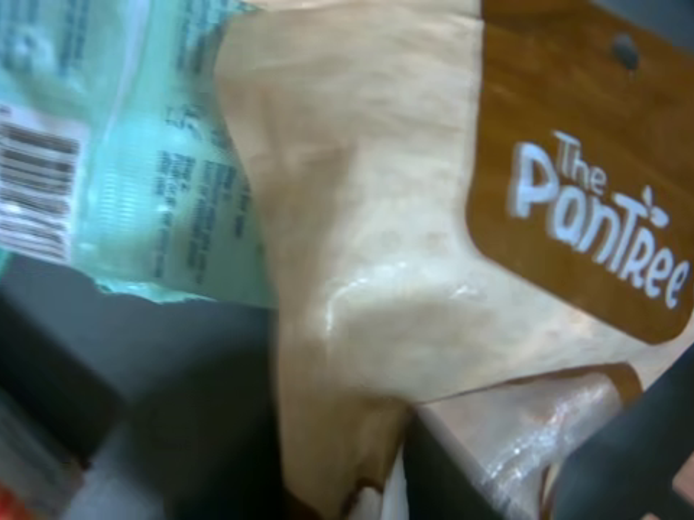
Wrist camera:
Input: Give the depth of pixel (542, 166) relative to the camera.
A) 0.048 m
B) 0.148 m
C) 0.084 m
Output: C
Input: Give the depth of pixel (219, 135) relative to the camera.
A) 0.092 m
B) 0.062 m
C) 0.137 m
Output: A
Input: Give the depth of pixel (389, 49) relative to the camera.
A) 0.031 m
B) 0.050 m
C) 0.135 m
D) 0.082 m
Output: D
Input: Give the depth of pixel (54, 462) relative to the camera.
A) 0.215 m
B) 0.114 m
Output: B
